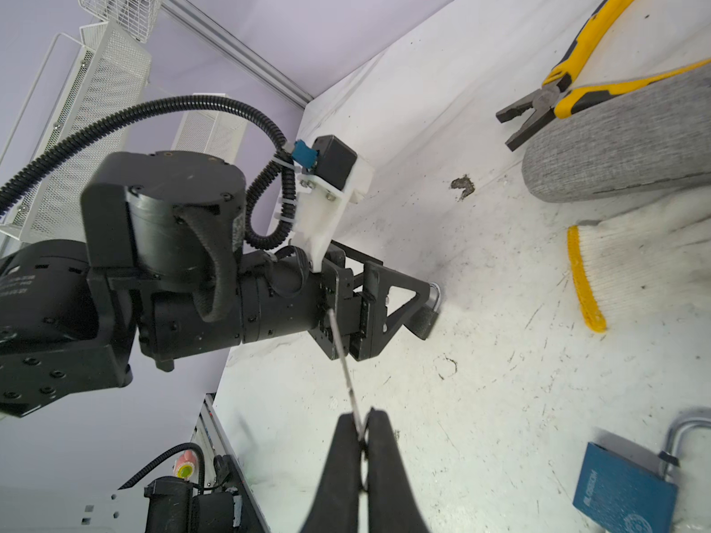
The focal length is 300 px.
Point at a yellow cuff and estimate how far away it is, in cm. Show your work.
Pixel: (594, 320)
Opposite edges: (567, 230), (598, 332)
Apparent size = sqrt((598 - 567)^2 + (332 - 230)^2) = 107 px
Real size: about 6.8 cm
Distance from the camera = focal length * real size / apparent size = 300 * 6.8 / 107 = 19.1 cm
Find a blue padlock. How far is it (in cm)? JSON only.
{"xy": [627, 498], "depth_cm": 15.7}
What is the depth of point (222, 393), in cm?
64.2
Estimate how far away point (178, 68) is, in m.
0.637
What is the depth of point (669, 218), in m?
0.177
